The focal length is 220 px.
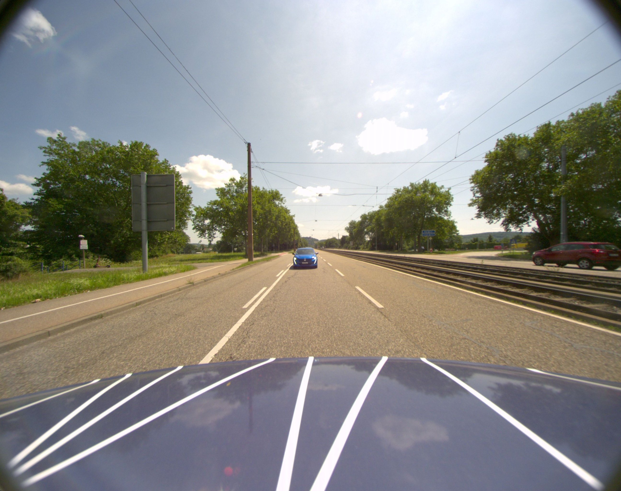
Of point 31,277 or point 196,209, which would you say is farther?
point 196,209

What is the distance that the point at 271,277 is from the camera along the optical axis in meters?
12.0

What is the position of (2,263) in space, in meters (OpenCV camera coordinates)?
(-16.57, 0.84, 11.66)

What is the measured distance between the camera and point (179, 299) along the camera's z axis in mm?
7406

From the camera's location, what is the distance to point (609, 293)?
761cm

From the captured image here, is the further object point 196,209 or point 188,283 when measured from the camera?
point 196,209

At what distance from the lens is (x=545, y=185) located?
96.7ft

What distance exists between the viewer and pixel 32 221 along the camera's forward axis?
1205cm

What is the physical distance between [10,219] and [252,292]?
46.6ft

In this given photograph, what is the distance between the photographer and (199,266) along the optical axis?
19.9m

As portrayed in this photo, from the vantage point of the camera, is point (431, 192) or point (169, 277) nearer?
point (169, 277)

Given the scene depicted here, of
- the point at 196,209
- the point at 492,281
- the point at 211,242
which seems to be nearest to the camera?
the point at 492,281

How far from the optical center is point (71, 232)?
2326 centimetres

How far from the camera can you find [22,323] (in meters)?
4.98

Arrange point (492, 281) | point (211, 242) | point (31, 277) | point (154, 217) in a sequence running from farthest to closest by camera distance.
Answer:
point (211, 242) → point (31, 277) → point (154, 217) → point (492, 281)

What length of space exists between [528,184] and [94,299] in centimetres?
4222

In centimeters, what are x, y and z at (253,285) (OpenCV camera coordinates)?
(-258, 166, 974)

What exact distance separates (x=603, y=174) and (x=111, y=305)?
124 feet

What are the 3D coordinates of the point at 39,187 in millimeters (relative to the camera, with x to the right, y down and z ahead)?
(-30057, -6660, 24051)

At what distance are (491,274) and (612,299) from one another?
247 inches

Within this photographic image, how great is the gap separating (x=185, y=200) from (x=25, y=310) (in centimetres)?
2707

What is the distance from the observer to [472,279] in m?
10.3

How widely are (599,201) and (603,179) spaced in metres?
2.39
